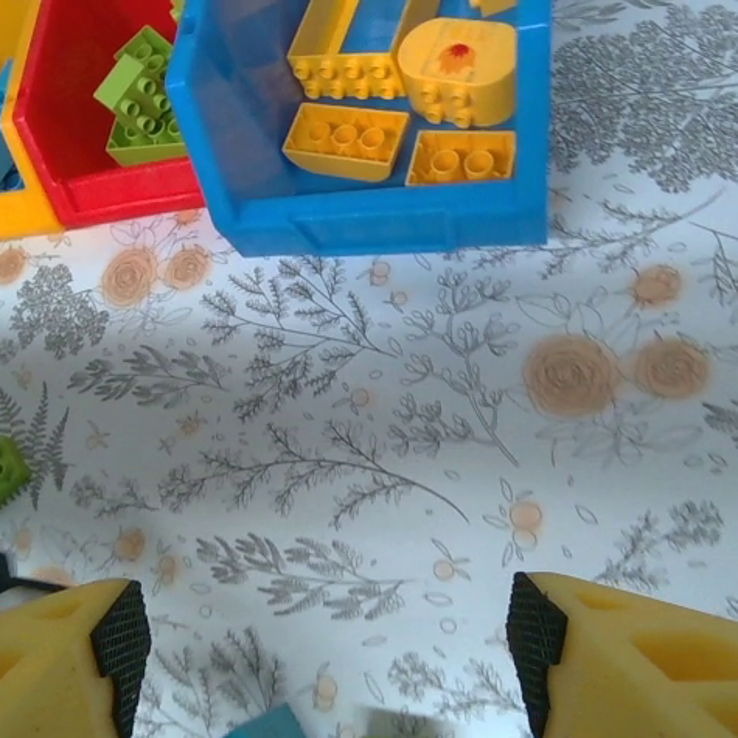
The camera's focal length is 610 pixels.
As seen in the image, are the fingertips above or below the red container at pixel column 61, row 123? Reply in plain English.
The fingertips appear below the red container at pixel column 61, row 123 in the image.

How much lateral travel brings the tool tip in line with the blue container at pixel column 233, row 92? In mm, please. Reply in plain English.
Centering the tool tip on the blue container at pixel column 233, row 92 calls for a sideways translation of 40 mm to the left.

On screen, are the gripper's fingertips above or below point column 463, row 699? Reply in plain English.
In the camera image, the gripper's fingertips are above point column 463, row 699.

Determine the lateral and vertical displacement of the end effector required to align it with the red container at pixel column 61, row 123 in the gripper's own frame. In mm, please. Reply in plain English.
To point right at the red container at pixel column 61, row 123, I need to shift 153 mm to the left and 54 mm up.

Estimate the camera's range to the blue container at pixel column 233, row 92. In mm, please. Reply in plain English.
The distance between the lens and the blue container at pixel column 233, row 92 is 285 mm.

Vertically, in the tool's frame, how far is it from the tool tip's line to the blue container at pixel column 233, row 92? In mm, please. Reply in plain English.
The gripper's vertical error to the blue container at pixel column 233, row 92, expressed in its own frame, is 71 mm up.

